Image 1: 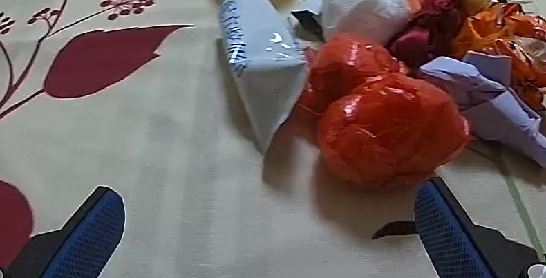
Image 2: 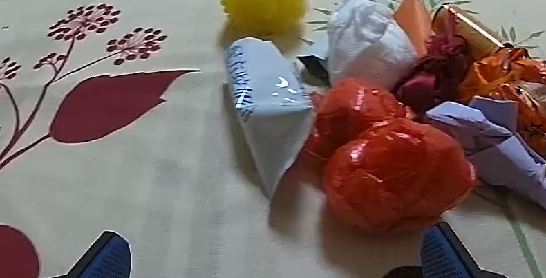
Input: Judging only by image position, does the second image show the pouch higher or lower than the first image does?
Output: Lower
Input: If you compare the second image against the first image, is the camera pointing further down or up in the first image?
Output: Down
